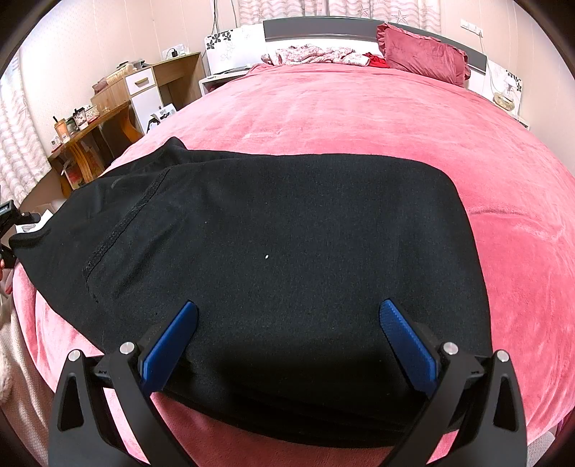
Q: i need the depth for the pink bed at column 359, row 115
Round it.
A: 31 cm
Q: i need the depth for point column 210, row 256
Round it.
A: 13 cm
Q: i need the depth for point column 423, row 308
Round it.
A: 10 cm
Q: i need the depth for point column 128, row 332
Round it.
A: 10 cm
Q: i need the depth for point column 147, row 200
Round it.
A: 18 cm
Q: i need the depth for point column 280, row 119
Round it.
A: 32 cm
